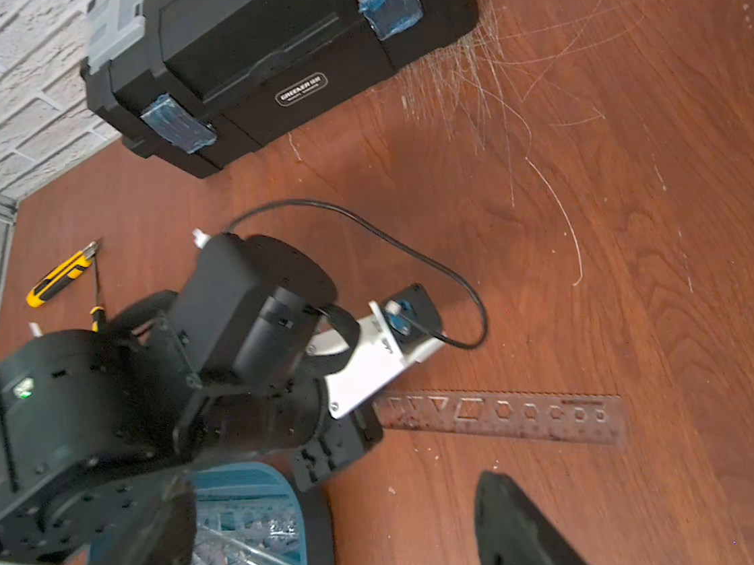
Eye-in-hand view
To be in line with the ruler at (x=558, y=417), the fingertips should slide 16 cm to the right.
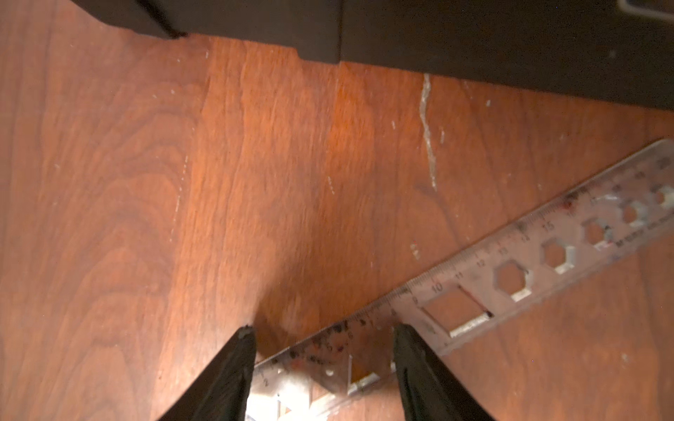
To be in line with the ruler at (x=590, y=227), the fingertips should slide 11 cm to the right.
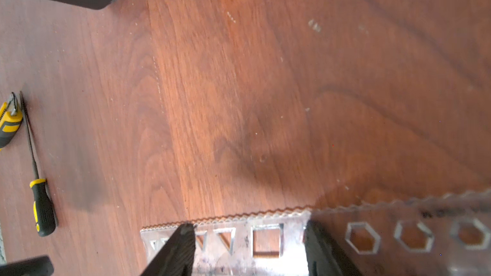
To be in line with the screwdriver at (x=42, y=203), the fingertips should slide 24 cm to the left.
